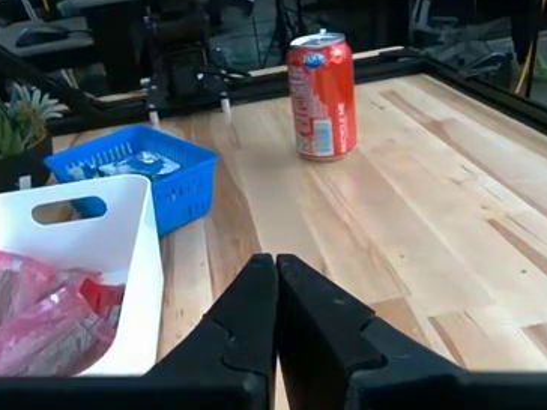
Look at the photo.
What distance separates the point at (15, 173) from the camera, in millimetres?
501 millimetres.
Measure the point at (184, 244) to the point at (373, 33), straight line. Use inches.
102.6 inches.
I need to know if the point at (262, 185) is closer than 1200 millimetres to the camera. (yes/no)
Yes.
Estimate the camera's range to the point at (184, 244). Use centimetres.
41.6 centimetres.
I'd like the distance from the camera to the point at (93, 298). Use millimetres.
327 millimetres.
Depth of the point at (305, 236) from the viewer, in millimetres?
408 millimetres.
